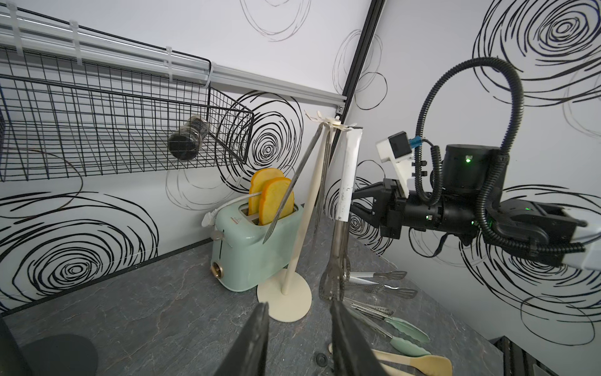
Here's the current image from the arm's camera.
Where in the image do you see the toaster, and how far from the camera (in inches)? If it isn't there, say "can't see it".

<251, 251>, 17.3 inches

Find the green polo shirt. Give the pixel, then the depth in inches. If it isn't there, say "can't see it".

can't see it

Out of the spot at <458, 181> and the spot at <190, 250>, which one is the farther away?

The spot at <190, 250>

